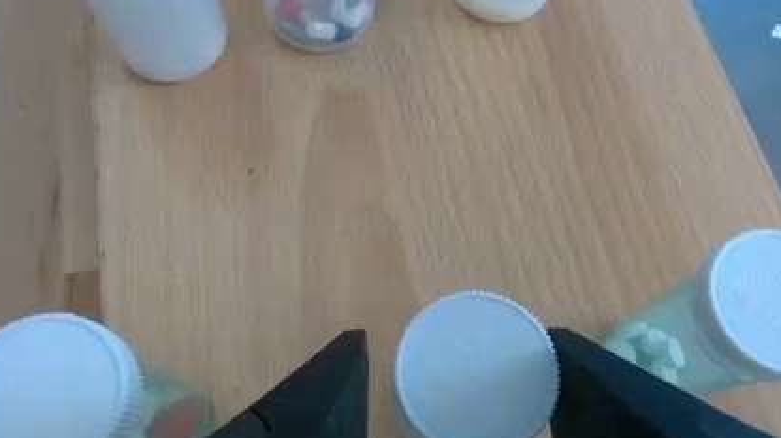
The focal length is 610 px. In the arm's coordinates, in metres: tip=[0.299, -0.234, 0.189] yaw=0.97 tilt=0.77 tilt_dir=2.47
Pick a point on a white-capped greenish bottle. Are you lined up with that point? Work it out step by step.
White-capped greenish bottle: pixel (475, 373)
Going straight down, the gripper lands at: (466, 352)
Error right in the picture ≈ 0.000 m
Error up in the picture ≈ -0.006 m
Picture right, in the arm's axes = (cos(yaw), sin(yaw)) = (cos(0.97), sin(0.97)) = (0.565, 0.825)
Picture up, in the arm's axes = (-sin(yaw), cos(yaw)) = (-0.825, 0.565)
Move = error right × picture right + error up × picture up = 0.000 × (0.565, 0.825) + (-0.006) × (-0.825, 0.565) = (0.005, -0.003) m
New position = tip + move = (0.299, -0.234) + (0.005, -0.003) = (0.304, -0.237) m
Length of the move = √(0.005² + (-0.003)²) = 0.006 m
Lined up (within 0.02 m)? 0.006 < 0.02, so yes
